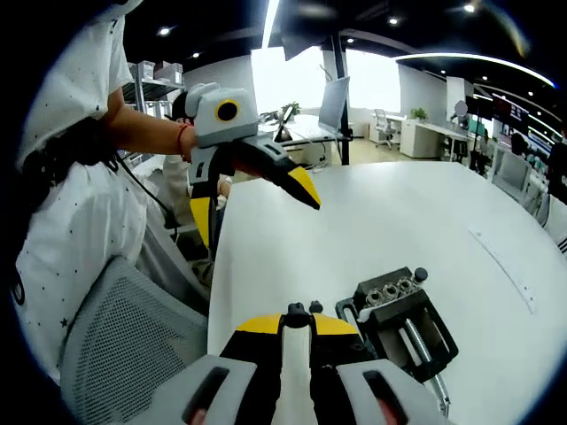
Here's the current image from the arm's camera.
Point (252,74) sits 3088 millimetres from the camera.
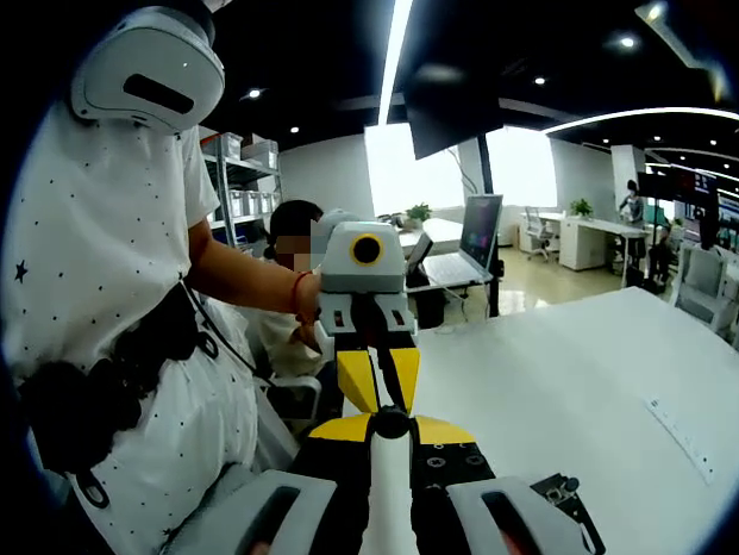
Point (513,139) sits 3702 millimetres from the camera.
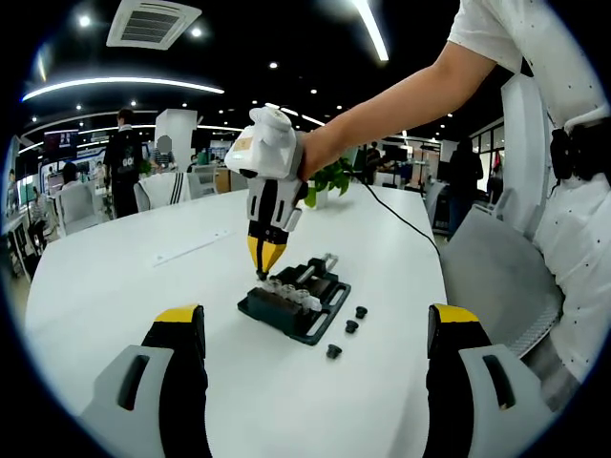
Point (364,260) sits 467 millimetres from the camera.
